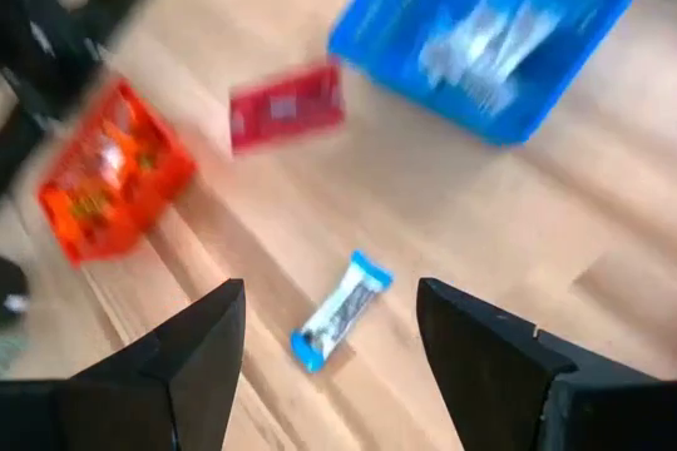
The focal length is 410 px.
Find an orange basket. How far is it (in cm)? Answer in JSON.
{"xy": [122, 171], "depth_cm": 36.5}
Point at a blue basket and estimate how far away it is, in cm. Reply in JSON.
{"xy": [381, 31], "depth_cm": 31.5}
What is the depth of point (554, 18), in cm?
25.5
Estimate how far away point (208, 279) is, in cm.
37.2
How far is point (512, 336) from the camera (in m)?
0.07
